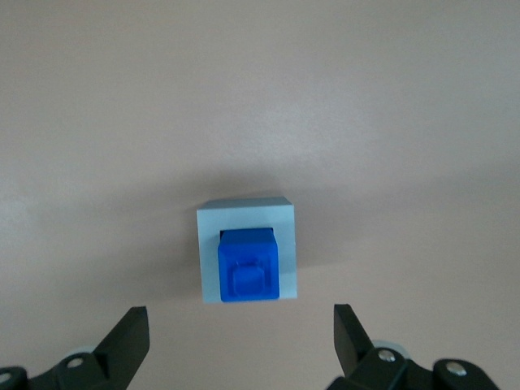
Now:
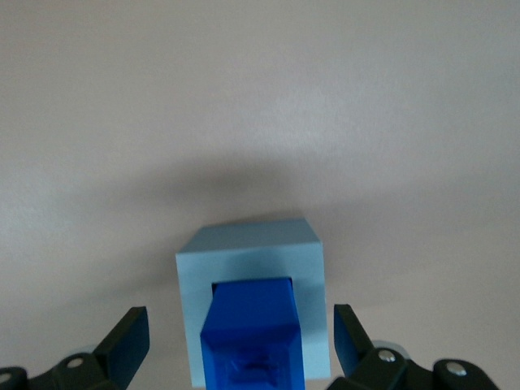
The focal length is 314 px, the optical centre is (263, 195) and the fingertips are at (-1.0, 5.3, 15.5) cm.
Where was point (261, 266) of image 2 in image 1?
[253, 220]
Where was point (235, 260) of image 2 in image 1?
[235, 216]
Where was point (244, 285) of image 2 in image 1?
[241, 231]
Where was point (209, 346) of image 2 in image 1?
[223, 253]
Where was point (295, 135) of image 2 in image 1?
[279, 136]
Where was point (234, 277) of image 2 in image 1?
[235, 227]
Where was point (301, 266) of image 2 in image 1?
[280, 220]
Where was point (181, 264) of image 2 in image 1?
[200, 217]
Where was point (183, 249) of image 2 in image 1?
[200, 208]
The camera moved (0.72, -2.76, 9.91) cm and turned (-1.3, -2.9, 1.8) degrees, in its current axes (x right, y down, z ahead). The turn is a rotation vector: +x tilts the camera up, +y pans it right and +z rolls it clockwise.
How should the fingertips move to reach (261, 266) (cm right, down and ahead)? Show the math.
In image 1: (253, 220)
Lens distortion: small
Without the rotation = (253, 220) rotated by (1.3, 2.9, -1.8) degrees = (270, 213)
Disparity in y = 213 - 266 = -53 px
Pixels from centre = 213 - 195 = 18 px
Depth = (focal length · move down - pixels from centre · move ahead) / disparity = (314 · (-2.76) - 18 · 9.91) / (-53) = (-866.64 - 178.38) / (-53) = -1045.02 / (-53) = 19.7 cm
Right of the camera = (x - centre x) · depth / focal length = (261 - 263) · 19.7 / 314 = -0.1 cm
Down from the camera = (y - centre y) · depth / focal length = (266 - 195) · 19.7 / 314 = 4.5 cm
Offset = (right, down, depth) - fingertips = (-0.1, 4.5, 19.7) - (-1.0, 5.3, 15.5) = (0.9, -0.8, 4.2) cm
If I closed now, would that point be between the fingertips? no
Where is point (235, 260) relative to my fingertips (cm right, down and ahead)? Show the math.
In image 1: (235, 216)
Lens distortion: small
Without the rotation = (235, 216) rotated by (1.3, 2.9, -1.8) degrees = (252, 209)
Disparity in y = 209 - 260 = -51 px
Pixels from centre = 209 - 195 = 14 px
Depth = (focal length · move down - pixels from centre · move ahead) / disparity = (314 · (-2.76) - 14 · 9.91) / (-51) = (-866.64 - 138.74) / (-51) = -1005.38 / (-51) = 19.7 cm
Right of the camera = (x - centre x) · depth / focal length = (235 - 263) · 19.7 / 314 = -1.8 cm
Down from the camera = (y - centre y) · depth / focal length = (260 - 195) · 19.7 / 314 = 4.1 cm
Offset = (right, down, depth) - fingertips = (-1.8, 4.1, 19.7) - (-1.0, 5.3, 15.5) = (-0.8, -1.2, 4.2) cm
If I closed now, would that point be between the fingertips? no
